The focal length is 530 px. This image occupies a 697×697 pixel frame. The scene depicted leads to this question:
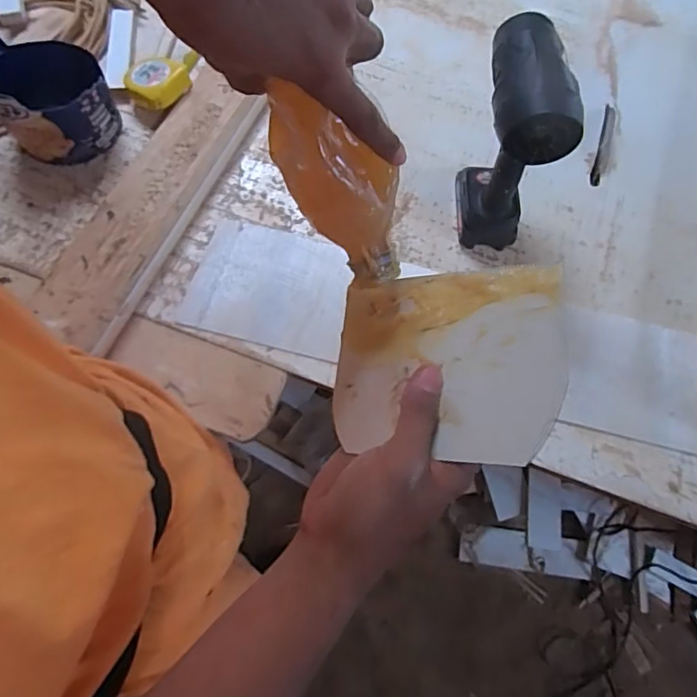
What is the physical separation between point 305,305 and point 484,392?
14.62 inches

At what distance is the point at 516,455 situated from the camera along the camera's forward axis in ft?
0.962

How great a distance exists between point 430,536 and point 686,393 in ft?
2.841

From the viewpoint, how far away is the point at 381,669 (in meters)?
1.322

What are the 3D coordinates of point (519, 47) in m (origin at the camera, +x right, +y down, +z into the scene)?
(0.176, -0.311, 0.485)

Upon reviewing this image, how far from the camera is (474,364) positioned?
32.4 centimetres

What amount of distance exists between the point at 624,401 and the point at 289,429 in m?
0.897

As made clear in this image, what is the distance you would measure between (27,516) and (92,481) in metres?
0.044

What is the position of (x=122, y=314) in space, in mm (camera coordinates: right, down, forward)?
(-253, -47, 622)

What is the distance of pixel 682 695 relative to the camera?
49.64 inches

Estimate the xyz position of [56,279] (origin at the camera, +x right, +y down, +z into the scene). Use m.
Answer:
(-0.335, -0.089, 0.635)

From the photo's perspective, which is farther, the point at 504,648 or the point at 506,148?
the point at 504,648

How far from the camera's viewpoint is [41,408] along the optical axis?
325 millimetres

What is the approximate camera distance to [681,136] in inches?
30.04

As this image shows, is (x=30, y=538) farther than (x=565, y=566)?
No

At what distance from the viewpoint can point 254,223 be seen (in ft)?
2.254

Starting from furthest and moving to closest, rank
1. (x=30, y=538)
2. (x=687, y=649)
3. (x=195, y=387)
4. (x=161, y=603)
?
(x=687, y=649) → (x=195, y=387) → (x=161, y=603) → (x=30, y=538)

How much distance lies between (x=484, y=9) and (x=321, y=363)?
0.699 meters

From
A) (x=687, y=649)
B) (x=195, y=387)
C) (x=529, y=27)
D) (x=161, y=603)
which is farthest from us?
(x=687, y=649)

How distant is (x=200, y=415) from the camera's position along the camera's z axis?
2.026ft

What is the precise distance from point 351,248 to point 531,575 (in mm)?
1232

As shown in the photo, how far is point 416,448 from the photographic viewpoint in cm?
30.2

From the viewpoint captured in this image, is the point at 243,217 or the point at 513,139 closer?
the point at 513,139
